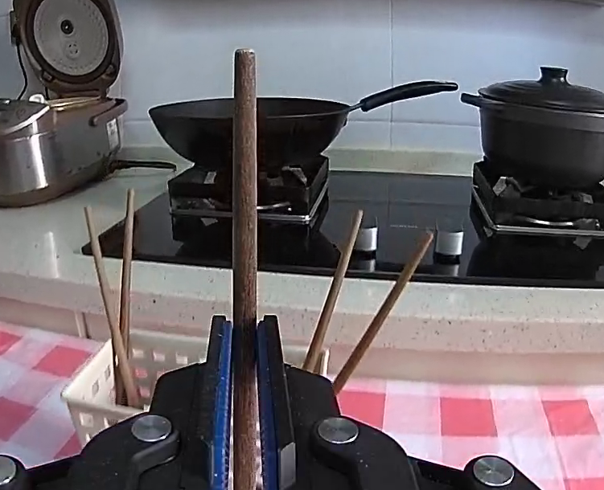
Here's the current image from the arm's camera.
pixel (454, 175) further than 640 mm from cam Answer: Yes.
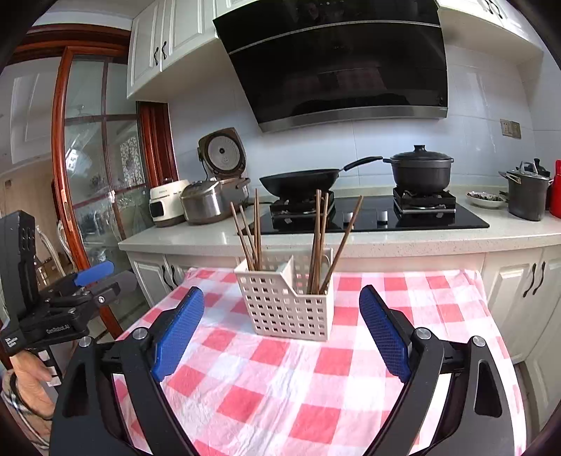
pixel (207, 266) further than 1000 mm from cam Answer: No.
